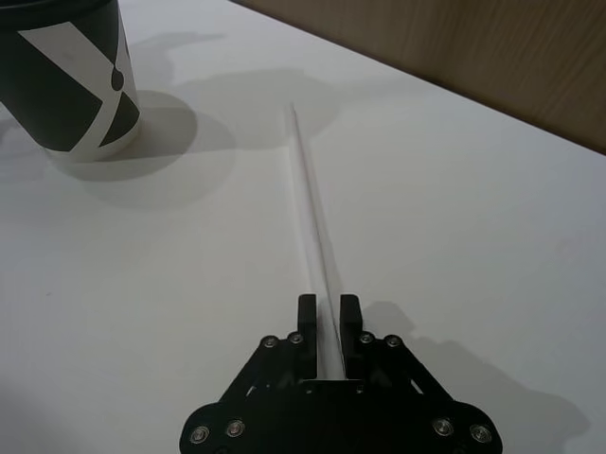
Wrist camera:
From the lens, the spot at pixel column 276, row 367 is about 14 cm away.
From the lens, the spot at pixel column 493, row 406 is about 16 cm away.
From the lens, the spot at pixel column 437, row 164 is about 24 cm away.
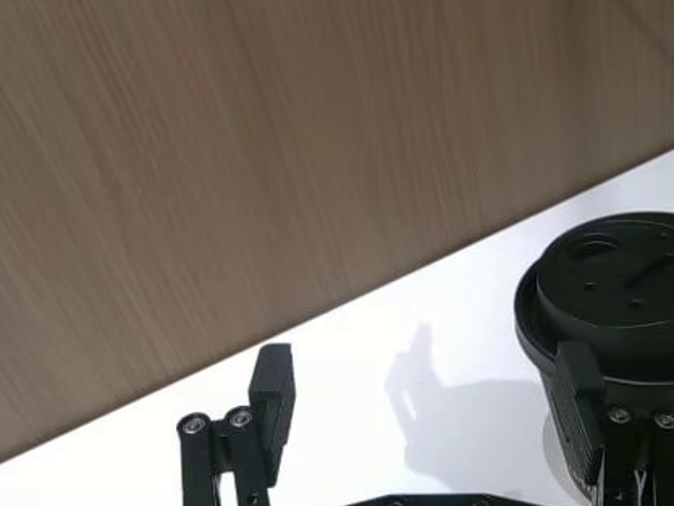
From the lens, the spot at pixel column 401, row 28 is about 36 cm away.
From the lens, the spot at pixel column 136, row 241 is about 35 cm away.
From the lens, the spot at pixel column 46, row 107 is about 31 cm away.
